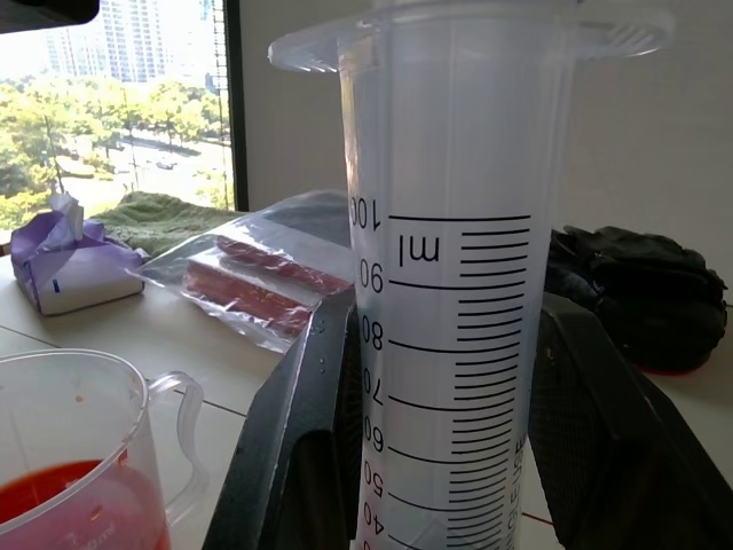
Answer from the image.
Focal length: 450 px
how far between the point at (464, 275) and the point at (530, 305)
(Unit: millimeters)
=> 14 mm
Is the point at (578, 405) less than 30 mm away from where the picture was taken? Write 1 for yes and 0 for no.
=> 0
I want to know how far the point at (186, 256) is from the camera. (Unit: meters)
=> 0.459 m
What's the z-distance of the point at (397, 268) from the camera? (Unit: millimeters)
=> 70 mm
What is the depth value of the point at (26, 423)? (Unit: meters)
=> 0.188 m
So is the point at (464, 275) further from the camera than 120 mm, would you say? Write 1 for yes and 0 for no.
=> 0
